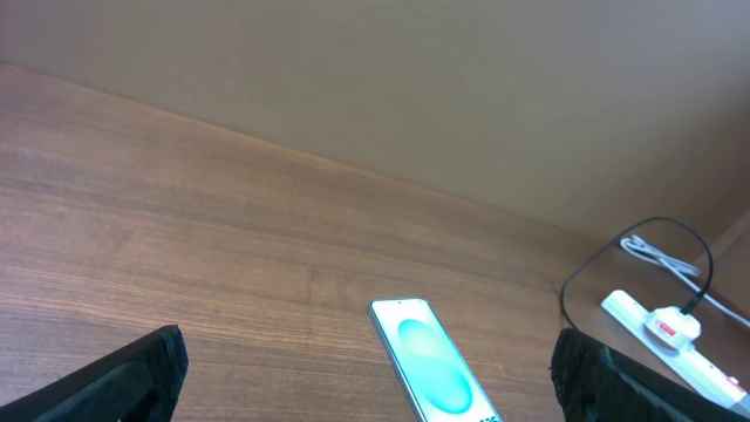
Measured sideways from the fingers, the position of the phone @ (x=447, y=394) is six centimetres right.
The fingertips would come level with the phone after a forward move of fourteen centimetres.
